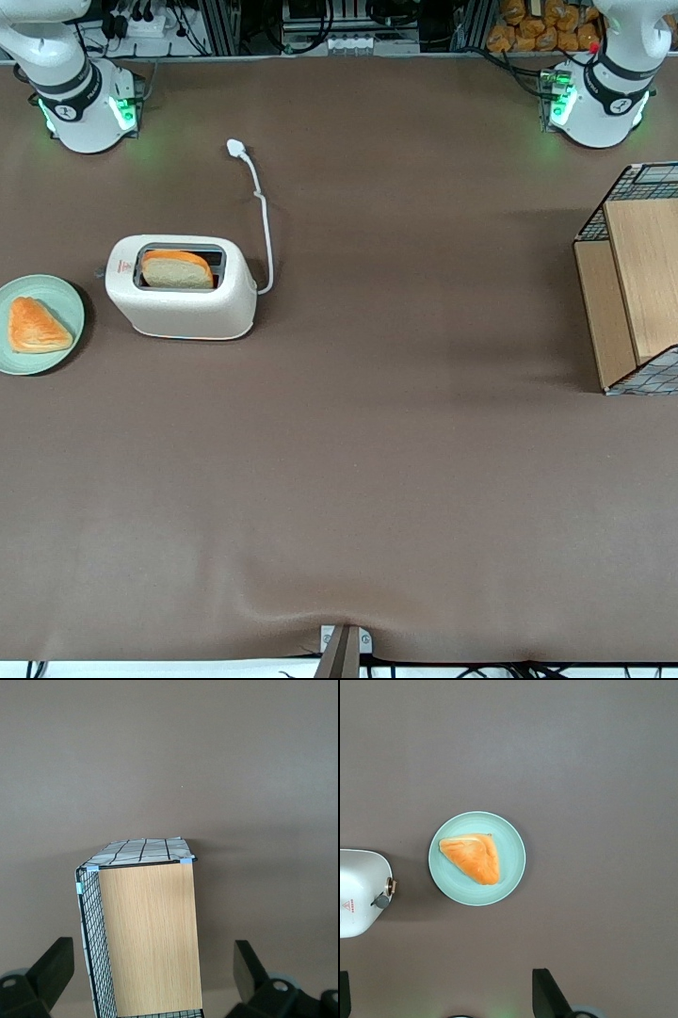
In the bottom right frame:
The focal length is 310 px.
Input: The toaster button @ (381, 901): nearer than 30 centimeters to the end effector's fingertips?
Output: No
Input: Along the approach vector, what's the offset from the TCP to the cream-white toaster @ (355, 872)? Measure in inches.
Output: 15
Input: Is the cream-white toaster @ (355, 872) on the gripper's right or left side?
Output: left
